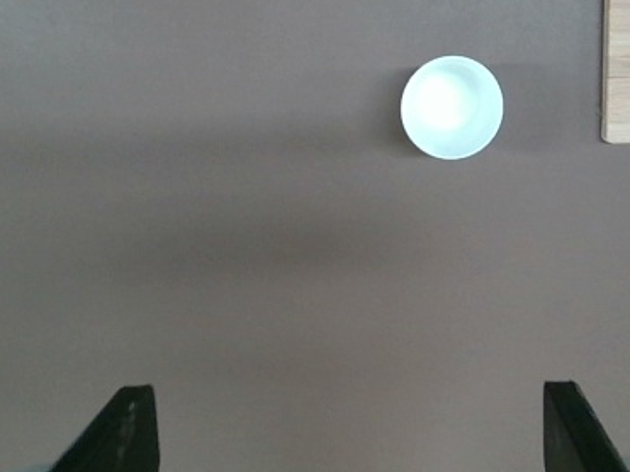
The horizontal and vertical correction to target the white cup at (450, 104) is 0.064 m right and 0.055 m up.
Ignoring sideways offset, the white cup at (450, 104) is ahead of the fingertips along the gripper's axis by 0.404 m.
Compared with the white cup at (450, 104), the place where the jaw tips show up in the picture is lower.
